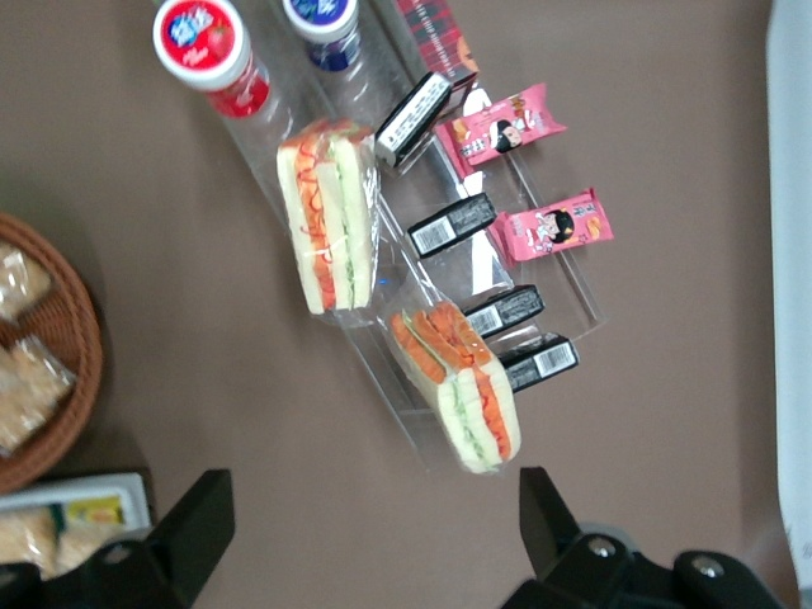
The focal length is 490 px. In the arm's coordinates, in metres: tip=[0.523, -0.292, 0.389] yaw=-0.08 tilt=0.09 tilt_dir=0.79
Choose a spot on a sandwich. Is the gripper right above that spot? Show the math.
Sandwich: at (452, 367)
Where the gripper would land: (383, 333)
Offset right in the picture ≈ 0.043 m
Offset up in the picture ≈ 0.005 m (measured in the arm's xy plane; from this camera angle, the point appears below the landing spot)
Picture right, in the arm's axes = (cos(yaw), sin(yaw)) = (cos(-0.08), sin(-0.08)) = (0.997, -0.080)
Picture up, in the arm's axes = (-sin(yaw), cos(yaw)) = (0.080, 0.997)
Move = offset right · picture right + offset up · picture up = 0.043 · (0.997, -0.080) + 0.005 · (0.080, 0.997) = (0.043, 0.002) m
Goal = tip + move = (0.523, -0.292) + (0.043, 0.002) = (0.566, -0.290) m
Length of the move = √(0.043² + 0.002²) = 0.043 m
Lined up (within 0.02 m)? 0.043 ≥ 0.02, so no
